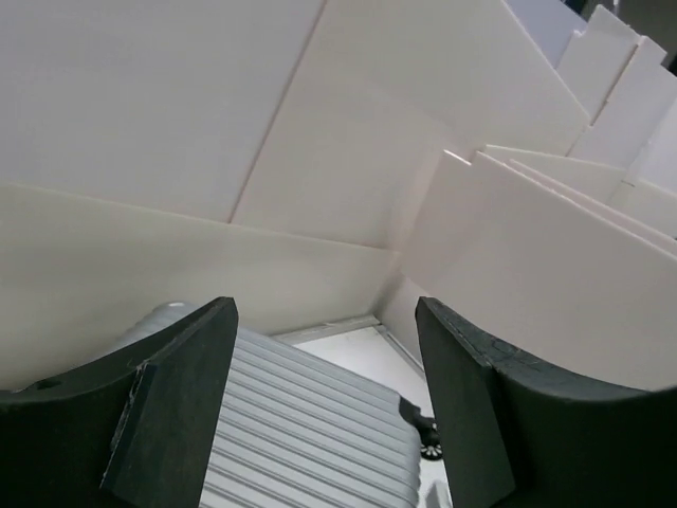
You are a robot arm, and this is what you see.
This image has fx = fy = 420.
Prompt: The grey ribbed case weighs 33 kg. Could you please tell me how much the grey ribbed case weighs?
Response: The grey ribbed case weighs 33 kg.

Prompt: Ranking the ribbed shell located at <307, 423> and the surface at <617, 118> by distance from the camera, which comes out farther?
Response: The surface at <617, 118>.

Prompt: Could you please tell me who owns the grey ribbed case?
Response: I can't tell from the photo.

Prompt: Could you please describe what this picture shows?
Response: A grey ribbed case that looks like a hard-shell suitcase lies among smooth white panels, seen between two dark gripper fingers.

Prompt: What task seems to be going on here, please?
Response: Possibly reaching for a suitcase

